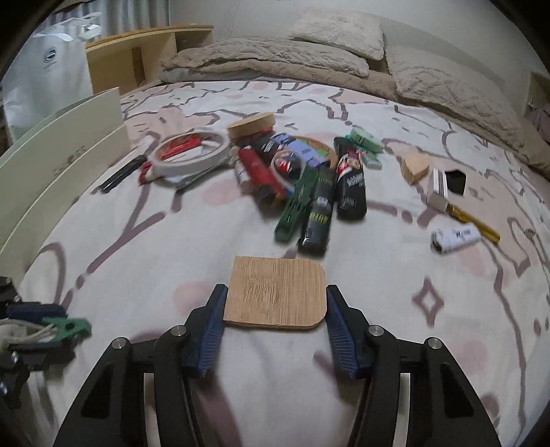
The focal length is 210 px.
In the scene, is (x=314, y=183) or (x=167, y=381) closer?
(x=167, y=381)

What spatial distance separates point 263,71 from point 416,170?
2.168 ft

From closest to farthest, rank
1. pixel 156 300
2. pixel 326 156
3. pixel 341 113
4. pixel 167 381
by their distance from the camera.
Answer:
pixel 167 381 → pixel 156 300 → pixel 326 156 → pixel 341 113

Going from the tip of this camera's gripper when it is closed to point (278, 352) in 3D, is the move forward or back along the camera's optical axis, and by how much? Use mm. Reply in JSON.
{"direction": "back", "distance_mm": 35}

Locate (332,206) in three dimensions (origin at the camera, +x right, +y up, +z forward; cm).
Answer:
(4.1, 2.3, 15.3)

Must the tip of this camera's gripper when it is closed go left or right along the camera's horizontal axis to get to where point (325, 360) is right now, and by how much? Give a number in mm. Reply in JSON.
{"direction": "right", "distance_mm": 23}

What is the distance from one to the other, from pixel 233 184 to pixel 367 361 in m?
0.173

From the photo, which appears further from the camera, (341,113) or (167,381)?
(341,113)

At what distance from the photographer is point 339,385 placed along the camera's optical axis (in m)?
0.082

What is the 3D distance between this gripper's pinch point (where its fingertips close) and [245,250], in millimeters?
36

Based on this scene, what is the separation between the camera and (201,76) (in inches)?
24.14

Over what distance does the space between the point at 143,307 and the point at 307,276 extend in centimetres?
10.2

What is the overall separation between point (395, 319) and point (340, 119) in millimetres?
327

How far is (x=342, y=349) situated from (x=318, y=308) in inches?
1.13

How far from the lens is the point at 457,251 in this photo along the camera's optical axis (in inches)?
5.25

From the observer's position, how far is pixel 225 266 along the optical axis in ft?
0.423

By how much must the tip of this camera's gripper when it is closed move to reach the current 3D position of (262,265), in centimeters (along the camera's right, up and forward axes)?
(-0.9, 2.0, -0.6)

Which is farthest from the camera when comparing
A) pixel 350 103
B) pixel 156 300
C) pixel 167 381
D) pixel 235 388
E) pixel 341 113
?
pixel 350 103

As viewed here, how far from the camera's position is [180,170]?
18.1 centimetres

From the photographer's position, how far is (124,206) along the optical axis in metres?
0.175

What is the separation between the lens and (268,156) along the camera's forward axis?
190 millimetres

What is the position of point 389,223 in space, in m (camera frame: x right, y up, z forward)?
(0.092, 0.011, 0.156)

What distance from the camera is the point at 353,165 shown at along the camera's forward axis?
0.174m

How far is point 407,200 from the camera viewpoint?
0.177 meters

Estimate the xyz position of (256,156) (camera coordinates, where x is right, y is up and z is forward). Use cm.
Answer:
(-1.9, 7.4, 18.8)

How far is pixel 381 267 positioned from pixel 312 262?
0.049m

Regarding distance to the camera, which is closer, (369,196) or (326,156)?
(369,196)
